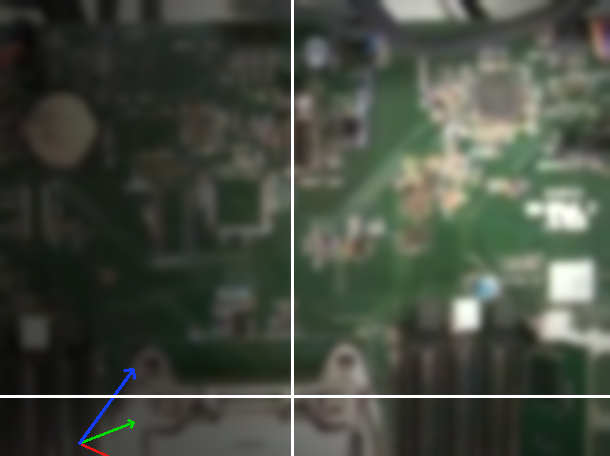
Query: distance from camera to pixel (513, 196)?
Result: 23.0 centimeters.
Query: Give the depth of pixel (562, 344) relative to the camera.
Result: 20.7 centimeters.
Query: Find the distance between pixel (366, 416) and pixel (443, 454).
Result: 2.7 centimeters.
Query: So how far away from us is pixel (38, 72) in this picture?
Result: 20.8 centimeters.
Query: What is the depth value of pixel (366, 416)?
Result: 21.6 centimeters.
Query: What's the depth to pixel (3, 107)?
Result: 20.9 centimeters.
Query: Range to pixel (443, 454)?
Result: 22.3 centimeters.
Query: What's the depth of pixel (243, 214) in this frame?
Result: 21.9 centimeters.
